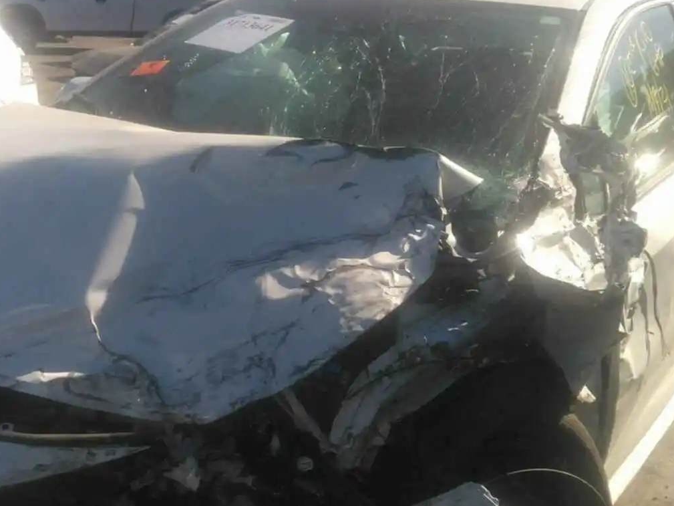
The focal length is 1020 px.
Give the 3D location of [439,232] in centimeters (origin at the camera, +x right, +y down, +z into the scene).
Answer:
(22, -4, 225)

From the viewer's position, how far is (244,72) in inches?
135

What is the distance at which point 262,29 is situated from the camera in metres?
3.57

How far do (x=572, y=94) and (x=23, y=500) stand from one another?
1.85 metres

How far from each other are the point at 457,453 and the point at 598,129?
92 cm

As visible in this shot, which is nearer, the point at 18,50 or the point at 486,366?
the point at 486,366

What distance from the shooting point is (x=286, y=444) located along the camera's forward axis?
2084 mm

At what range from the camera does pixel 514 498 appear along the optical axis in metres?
2.38

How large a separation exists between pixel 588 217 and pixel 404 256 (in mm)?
633

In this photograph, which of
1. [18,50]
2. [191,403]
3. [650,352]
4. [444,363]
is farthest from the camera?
[18,50]

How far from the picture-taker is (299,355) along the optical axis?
197 centimetres

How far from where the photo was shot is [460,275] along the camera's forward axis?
2.30 m

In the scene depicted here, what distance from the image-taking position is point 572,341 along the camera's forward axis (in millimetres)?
2457

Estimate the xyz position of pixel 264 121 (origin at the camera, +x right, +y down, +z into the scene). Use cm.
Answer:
(-23, -41, 318)

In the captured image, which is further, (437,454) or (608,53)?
(608,53)

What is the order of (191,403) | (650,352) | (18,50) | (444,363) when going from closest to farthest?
(191,403) → (444,363) → (650,352) → (18,50)

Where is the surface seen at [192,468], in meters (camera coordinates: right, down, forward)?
(-0.28, 0.42, 1.96)

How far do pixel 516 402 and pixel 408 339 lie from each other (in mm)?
323

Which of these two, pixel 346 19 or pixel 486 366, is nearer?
pixel 486 366

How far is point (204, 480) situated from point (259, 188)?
2.30 ft

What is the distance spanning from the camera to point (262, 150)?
250 cm

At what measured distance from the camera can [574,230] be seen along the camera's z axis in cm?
245

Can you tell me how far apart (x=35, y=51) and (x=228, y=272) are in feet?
60.1
